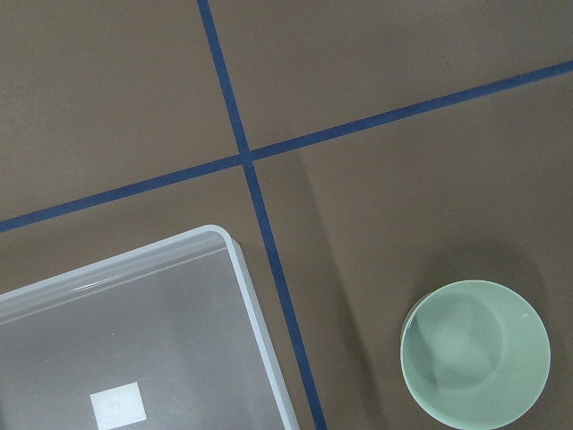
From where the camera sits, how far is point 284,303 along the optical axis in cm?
38.0

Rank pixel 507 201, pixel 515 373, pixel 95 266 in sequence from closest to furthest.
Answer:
1. pixel 95 266
2. pixel 515 373
3. pixel 507 201

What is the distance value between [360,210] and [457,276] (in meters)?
0.11

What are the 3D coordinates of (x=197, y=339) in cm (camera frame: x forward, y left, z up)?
(37.9, 8.1, -11.1)

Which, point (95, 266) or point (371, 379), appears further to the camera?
point (371, 379)

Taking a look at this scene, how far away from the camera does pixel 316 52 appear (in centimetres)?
39.0

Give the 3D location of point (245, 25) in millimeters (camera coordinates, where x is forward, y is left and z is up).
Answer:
(392, 39, 181)

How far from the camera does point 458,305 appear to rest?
37.5 centimetres

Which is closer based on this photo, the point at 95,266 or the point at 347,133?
the point at 95,266

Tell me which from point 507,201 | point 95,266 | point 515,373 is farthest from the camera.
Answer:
point 507,201

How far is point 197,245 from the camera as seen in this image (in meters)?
0.38

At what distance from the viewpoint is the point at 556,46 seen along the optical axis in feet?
1.27

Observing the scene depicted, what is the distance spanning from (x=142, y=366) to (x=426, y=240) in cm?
28.3

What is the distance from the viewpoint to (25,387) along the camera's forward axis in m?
0.38

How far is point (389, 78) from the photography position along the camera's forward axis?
388mm

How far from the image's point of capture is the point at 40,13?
1.299 ft

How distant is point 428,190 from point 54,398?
0.39 meters

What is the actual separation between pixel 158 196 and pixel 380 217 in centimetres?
20.5

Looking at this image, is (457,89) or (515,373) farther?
(457,89)

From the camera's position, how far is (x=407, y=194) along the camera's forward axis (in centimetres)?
38.3

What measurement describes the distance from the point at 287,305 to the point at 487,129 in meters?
0.24

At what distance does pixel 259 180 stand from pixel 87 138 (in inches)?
6.54

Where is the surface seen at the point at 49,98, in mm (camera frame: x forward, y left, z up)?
(392, 224, 112)
